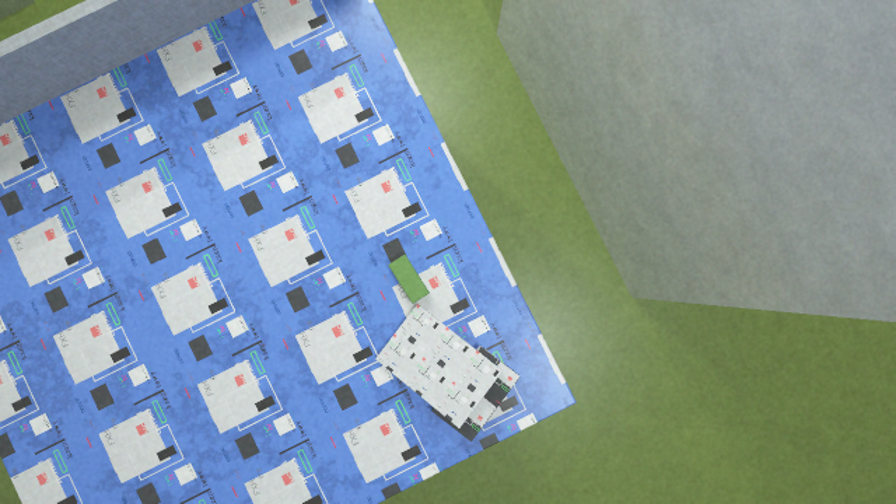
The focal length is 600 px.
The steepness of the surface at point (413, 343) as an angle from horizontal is 10°.
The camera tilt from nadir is 3°.
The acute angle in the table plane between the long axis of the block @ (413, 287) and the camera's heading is 32°.
